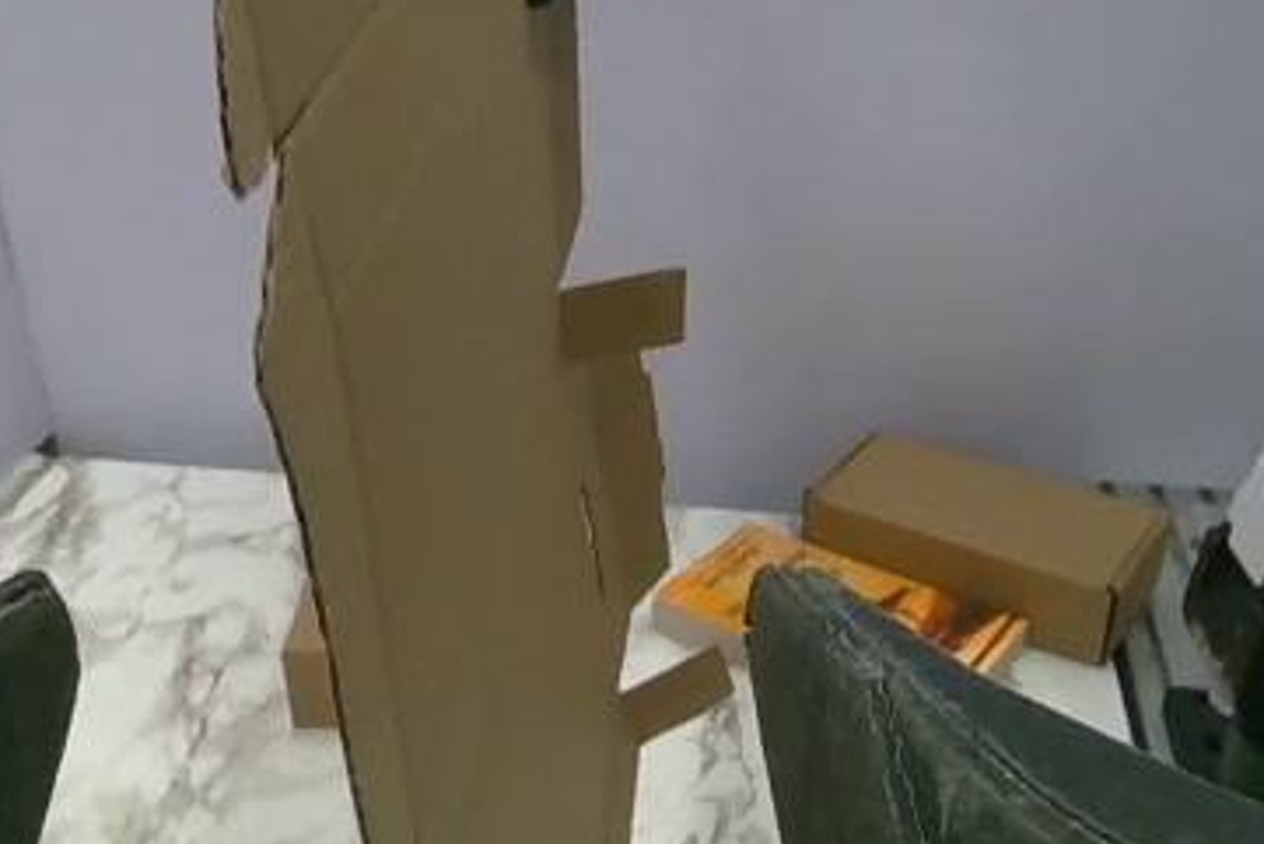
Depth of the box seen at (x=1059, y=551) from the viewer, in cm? 74.2 centimetres
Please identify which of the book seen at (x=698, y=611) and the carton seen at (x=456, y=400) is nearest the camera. the carton
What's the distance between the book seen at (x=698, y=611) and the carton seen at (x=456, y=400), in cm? 54.5 centimetres
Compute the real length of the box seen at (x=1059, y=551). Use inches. 7.4 inches
